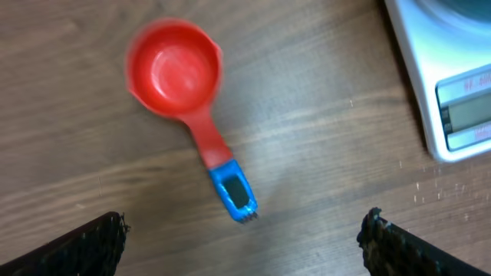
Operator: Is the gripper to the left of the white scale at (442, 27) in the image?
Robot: yep
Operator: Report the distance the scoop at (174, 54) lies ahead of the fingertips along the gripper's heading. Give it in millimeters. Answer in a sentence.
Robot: Looking down the gripper's axis, the fingertips are behind the scoop at (174, 54) by 121 mm.
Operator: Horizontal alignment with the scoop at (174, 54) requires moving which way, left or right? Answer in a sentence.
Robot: Relative to the end effector, the scoop at (174, 54) falls on the left.
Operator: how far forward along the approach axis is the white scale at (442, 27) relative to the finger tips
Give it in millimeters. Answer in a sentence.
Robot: The remaining forward travel before the fingers are even with the white scale at (442, 27) is 126 mm.
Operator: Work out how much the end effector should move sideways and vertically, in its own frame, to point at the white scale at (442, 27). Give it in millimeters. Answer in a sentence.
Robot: To center the white scale at (442, 27) on the tool axis, the gripper moves 143 mm to the right and 66 mm up.
